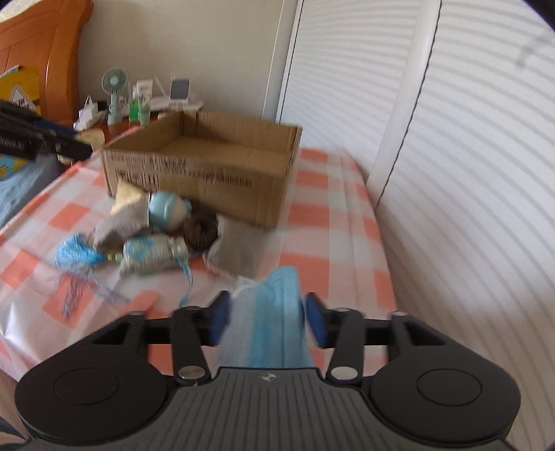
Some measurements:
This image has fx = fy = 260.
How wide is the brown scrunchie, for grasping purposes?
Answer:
0.040 m.
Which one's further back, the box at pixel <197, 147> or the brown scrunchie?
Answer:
The box.
